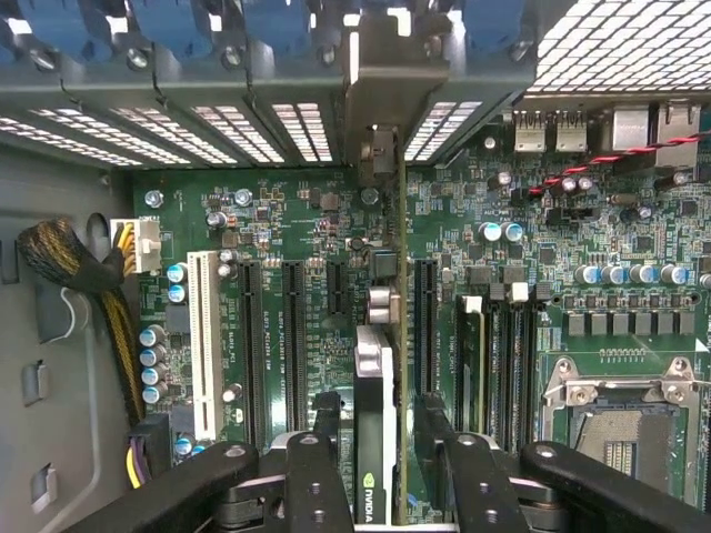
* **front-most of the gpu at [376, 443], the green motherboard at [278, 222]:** the gpu
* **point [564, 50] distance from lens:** 12.4 cm
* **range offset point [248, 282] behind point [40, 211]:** 4.9 cm
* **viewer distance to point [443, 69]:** 9.3 cm
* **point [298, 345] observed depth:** 20.8 cm
